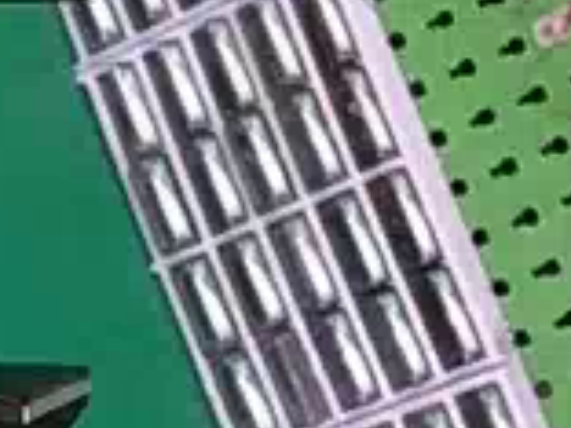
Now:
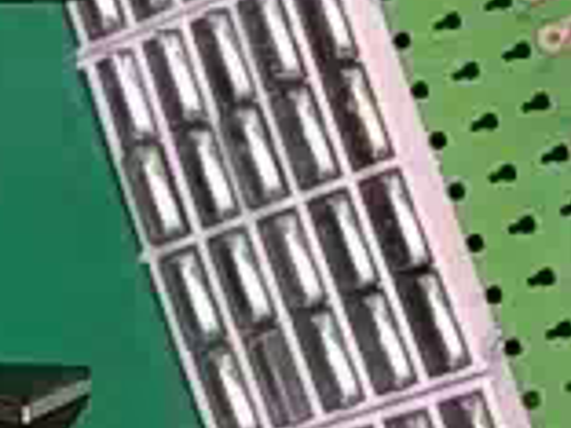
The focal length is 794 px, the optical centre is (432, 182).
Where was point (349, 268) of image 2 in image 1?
[360, 268]
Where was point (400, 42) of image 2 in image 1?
[396, 41]
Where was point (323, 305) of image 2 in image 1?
[337, 306]
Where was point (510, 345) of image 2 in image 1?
[519, 336]
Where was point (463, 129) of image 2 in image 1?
[462, 126]
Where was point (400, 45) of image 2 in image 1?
[396, 45]
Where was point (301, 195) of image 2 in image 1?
[310, 198]
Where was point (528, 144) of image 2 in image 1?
[528, 137]
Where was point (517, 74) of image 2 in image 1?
[513, 69]
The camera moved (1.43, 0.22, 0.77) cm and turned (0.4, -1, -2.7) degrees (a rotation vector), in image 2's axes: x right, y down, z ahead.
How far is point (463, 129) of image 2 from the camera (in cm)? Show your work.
Same point in image 1: (462, 126)
Lens distortion: small
Without the rotation = (462, 126) rotated by (-0.4, 1, 2.7) degrees = (478, 133)
Parallax in x = 478 - 463 = 15 px
Pixels from centre = 478 - 432 = 46 px
Depth = (focal length * move right - pixels from centre * move ahead) / parallax = (794 * 1.43 - 46 * 0.77) / 15 = (1135.42 - 35.42) / 15 = 1100 / 15 = 73.3 cm
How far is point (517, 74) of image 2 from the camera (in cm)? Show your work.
Same point in image 1: (513, 69)
Lens distortion: small
Without the rotation = (513, 69) rotated by (-0.4, 1, 2.7) degrees = (532, 79)
Parallax in x = 532 - 517 = 15 px
Pixels from centre = 532 - 432 = 100 px
Depth = (focal length * move right - pixels from centre * move ahead) / parallax = (794 * 1.43 - 100 * 0.77) / 15 = (1135.42 - 77) / 15 = 1058.42 / 15 = 70.6 cm
